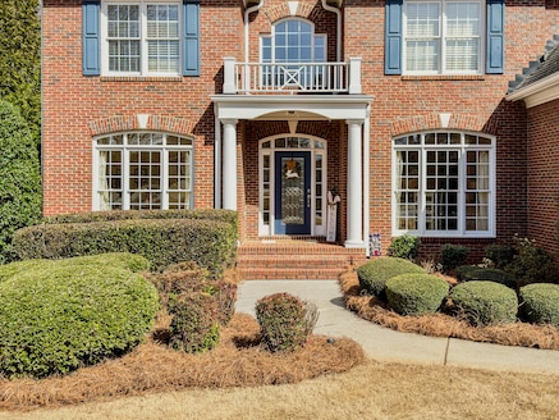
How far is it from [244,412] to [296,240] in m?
8.54

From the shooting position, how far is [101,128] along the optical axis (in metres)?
12.1

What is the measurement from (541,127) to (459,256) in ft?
11.0

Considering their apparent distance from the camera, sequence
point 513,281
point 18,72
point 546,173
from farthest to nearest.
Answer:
point 18,72 > point 546,173 > point 513,281

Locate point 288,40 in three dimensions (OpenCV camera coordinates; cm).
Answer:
(24, -446, 1336)

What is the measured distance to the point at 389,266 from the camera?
862cm

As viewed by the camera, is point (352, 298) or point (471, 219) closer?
point (352, 298)

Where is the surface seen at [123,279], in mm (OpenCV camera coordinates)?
(-1733, 771, 5788)

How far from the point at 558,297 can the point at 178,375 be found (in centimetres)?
505

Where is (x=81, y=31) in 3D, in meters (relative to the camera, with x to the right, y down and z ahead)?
(-4.67, -4.21, 12.02)

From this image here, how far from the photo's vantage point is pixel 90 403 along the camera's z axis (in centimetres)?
492

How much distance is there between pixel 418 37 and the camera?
39.1ft

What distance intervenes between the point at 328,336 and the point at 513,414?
2675 mm

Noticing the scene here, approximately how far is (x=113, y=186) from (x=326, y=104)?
5480 millimetres

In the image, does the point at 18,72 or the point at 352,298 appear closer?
the point at 352,298

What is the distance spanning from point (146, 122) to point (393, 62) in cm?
597

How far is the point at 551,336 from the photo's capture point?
6.50 meters

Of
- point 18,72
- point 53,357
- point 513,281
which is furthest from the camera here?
point 18,72

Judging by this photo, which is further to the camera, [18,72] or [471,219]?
[18,72]

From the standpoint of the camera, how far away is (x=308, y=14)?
518 inches

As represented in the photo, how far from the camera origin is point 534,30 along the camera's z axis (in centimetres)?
1191

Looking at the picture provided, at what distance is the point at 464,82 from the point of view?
11914mm

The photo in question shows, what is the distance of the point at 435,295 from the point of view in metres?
7.45
